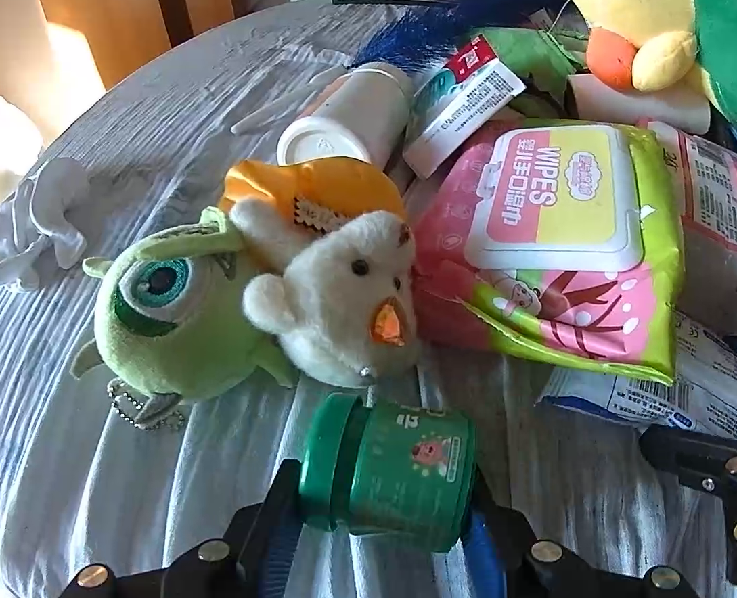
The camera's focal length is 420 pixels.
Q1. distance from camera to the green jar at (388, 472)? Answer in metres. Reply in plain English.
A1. The distance from the camera to the green jar at (388, 472) is 0.096 metres.

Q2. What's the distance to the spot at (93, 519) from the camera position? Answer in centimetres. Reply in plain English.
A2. The estimated depth of the spot at (93, 519) from the camera is 11.8 centimetres.

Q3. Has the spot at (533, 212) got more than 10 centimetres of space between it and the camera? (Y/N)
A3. Y.

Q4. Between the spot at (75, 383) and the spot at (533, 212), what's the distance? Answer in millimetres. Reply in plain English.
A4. Going straight from the spot at (75, 383) to the spot at (533, 212) covers 208 millimetres.

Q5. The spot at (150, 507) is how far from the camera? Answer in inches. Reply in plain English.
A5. The camera is separated from the spot at (150, 507) by 4.9 inches.

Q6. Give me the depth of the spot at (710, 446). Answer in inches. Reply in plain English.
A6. From the viewpoint of this photo, the spot at (710, 446) is 3.8 inches away.

